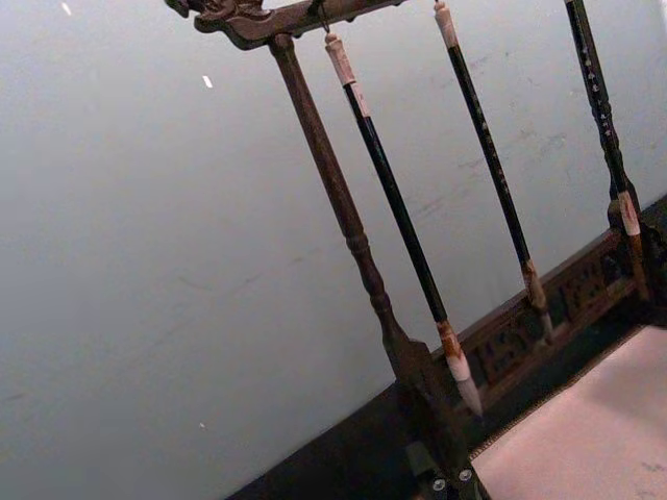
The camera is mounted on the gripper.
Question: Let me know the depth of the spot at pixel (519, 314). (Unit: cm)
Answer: 27.6 cm

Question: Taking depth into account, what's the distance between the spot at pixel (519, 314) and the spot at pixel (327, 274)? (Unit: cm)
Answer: 18.7 cm

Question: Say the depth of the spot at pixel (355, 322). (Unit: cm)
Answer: 42.9 cm

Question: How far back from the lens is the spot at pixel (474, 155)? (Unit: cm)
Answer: 44.9 cm

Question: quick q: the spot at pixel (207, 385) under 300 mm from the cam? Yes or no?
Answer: no

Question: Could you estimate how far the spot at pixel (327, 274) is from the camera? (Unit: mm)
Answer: 408 mm

